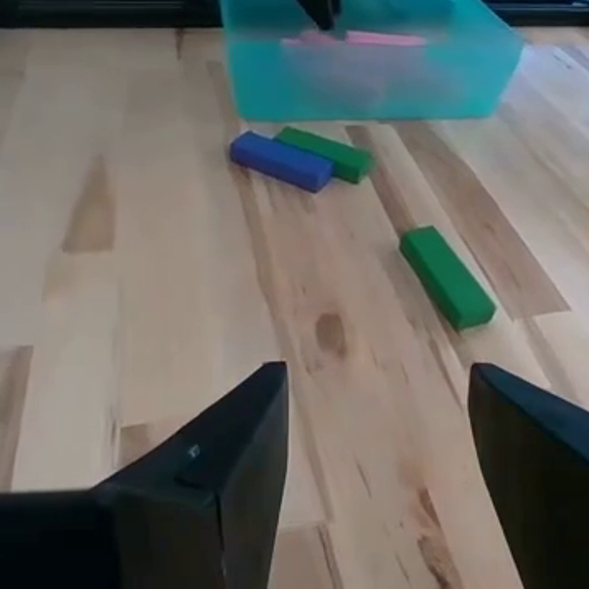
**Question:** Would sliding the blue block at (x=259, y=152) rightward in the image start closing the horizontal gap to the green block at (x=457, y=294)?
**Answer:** yes

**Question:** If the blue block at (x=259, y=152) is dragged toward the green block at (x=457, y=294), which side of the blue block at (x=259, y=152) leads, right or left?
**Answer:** right

